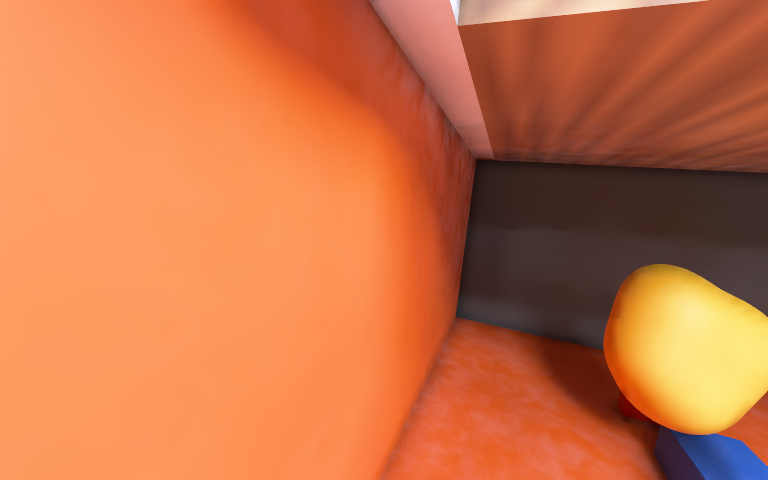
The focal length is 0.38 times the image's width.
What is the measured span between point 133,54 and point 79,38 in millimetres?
12

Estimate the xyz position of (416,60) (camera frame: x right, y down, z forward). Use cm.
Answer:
(2.9, -16.1, 28.0)

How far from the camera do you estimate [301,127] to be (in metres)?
0.155

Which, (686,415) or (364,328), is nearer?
(364,328)

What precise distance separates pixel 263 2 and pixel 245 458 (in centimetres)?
20.2

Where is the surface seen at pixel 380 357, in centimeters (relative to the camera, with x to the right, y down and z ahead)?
(-0.4, 12.2, 32.3)

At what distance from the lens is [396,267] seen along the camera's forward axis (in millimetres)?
331

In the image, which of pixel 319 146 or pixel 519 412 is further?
pixel 519 412

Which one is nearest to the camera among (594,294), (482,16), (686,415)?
(482,16)

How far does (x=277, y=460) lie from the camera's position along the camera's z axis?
176 mm

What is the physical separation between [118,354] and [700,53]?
1.227 feet

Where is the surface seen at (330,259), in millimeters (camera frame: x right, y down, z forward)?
(-34, 12, 200)

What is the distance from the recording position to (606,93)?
1.035ft

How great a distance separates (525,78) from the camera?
0.297 m

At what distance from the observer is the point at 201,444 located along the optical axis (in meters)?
0.125

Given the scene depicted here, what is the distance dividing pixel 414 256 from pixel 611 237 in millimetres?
662

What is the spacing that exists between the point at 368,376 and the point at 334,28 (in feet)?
0.907

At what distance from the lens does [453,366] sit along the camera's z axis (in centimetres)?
66.7

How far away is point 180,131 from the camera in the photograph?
3.93 inches

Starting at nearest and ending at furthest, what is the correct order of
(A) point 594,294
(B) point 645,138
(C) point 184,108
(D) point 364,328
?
1. (C) point 184,108
2. (D) point 364,328
3. (B) point 645,138
4. (A) point 594,294

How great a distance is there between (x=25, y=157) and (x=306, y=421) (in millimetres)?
190

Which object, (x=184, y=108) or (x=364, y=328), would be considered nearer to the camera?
(x=184, y=108)

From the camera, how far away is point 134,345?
0.096 metres
